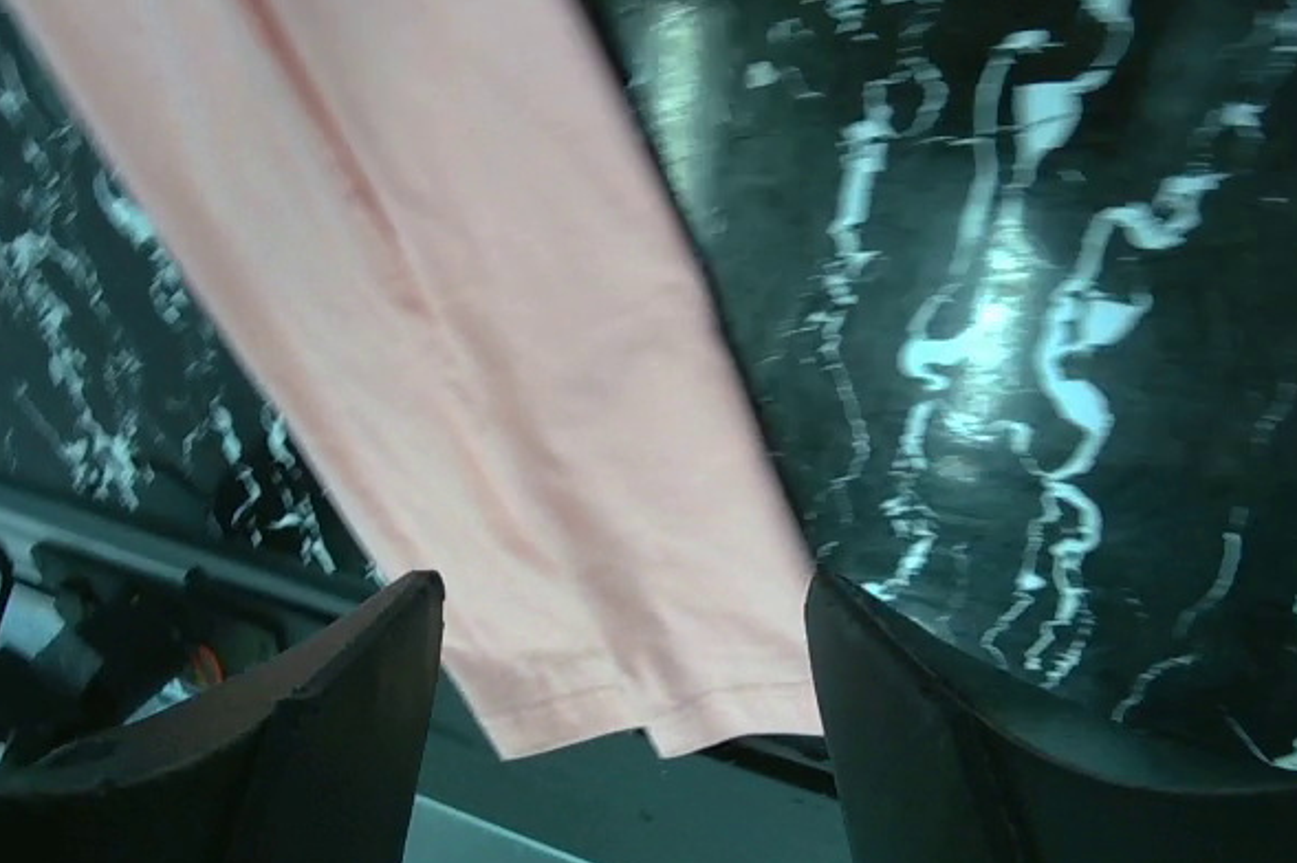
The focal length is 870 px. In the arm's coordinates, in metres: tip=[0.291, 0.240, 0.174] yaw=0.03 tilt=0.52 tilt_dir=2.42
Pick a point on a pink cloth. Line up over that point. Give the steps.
Pink cloth: pixel (375, 141)
Spot straight below the gripper: (824, 304)
Error right in the picture: about -0.160 m
Error up in the picture: about 0.045 m
Picture right, in the arm's axes = (cos(yaw), sin(yaw)) = (cos(0.03), sin(0.03)) = (1.000, 0.030)
Picture up, in the arm's axes = (-sin(yaw), cos(yaw)) = (-0.030, 1.000)
Move = error right * picture right + error up * picture up = -0.160 * (1.000, 0.030) + 0.045 * (-0.030, 1.000) = (-0.161, 0.040) m
Goal = tip + move = (0.291, 0.240) + (-0.161, 0.040) = (0.130, 0.280) m
Distance to move = sqrt((-0.161)^2 + 0.040^2) = 0.166 m
Lined up to begin with (within 0.02 m)? 0.166 >= 0.02, so no
